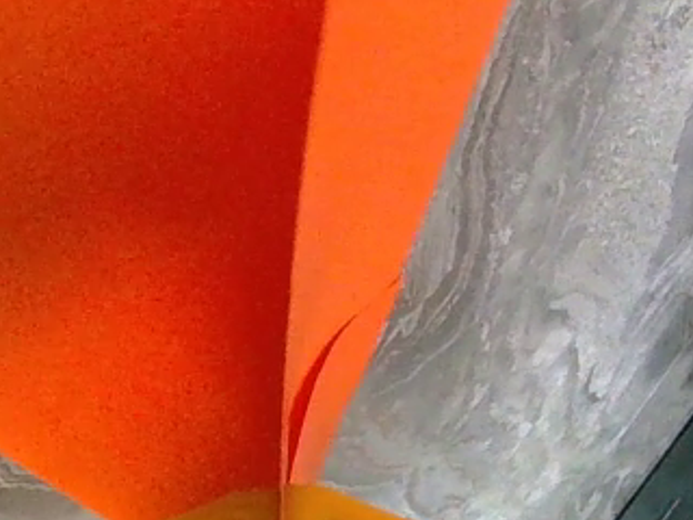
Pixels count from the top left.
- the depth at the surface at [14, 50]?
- 7.9 centimeters
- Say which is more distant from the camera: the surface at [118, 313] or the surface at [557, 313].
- the surface at [557, 313]
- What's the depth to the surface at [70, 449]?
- 10.6 centimeters
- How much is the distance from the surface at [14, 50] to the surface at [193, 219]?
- 2.7 centimeters
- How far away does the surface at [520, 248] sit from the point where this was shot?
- 21.1 centimeters
